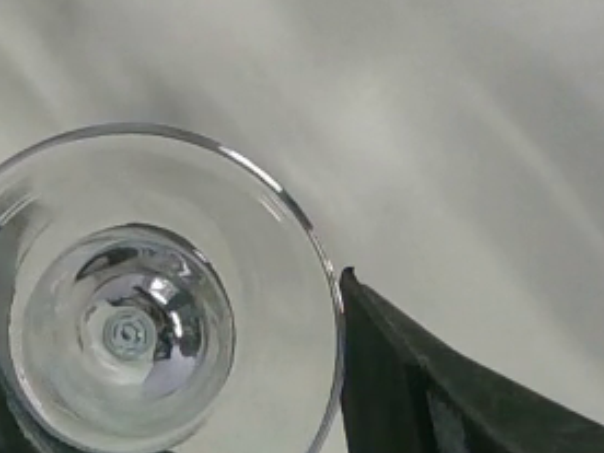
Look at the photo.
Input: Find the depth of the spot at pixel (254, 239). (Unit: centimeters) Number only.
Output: 14.4
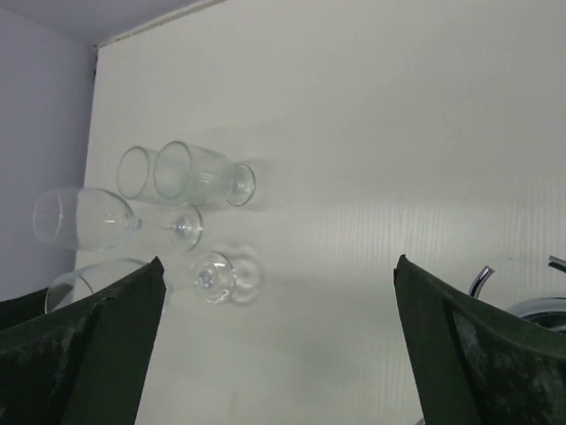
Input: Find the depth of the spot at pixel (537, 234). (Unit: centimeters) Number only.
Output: 33.8
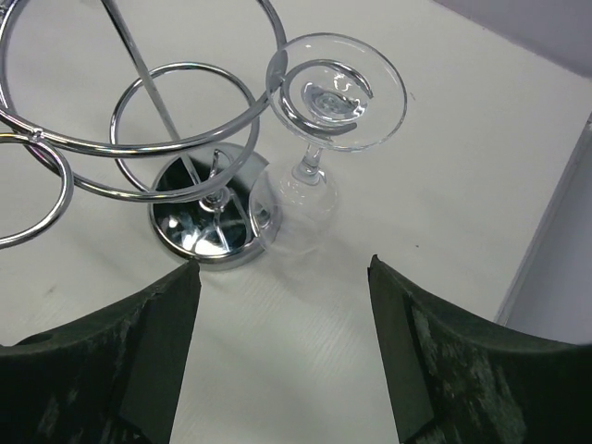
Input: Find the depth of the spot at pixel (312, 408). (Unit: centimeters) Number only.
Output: 33.5
